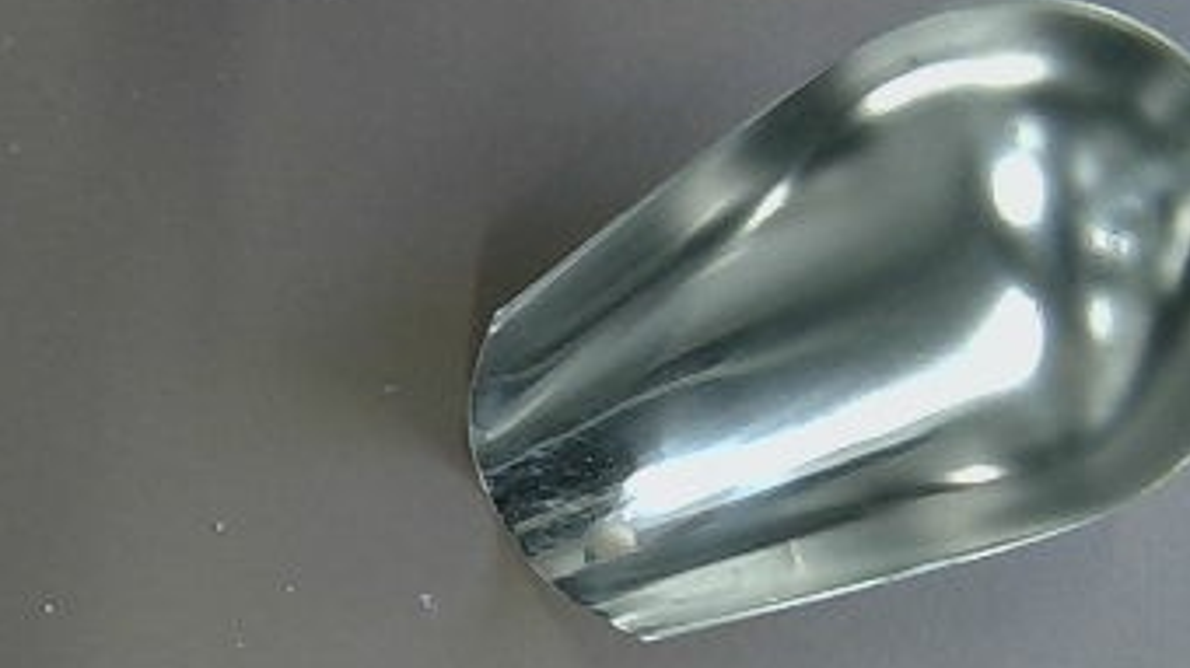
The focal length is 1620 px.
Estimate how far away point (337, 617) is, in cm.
32.5
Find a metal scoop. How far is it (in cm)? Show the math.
Location: (869, 320)
Edges: (908, 24), (1139, 487)
Size in pixels = sqrt((1139 - 908)**2 + (487 - 24)**2) = 517 px
True size ~ 9.7 cm
Depth = focal length * true size / size in pixels = 1620 * 9.7 / 517 = 30.4 cm
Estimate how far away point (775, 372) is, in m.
0.306
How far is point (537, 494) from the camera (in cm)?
31.8
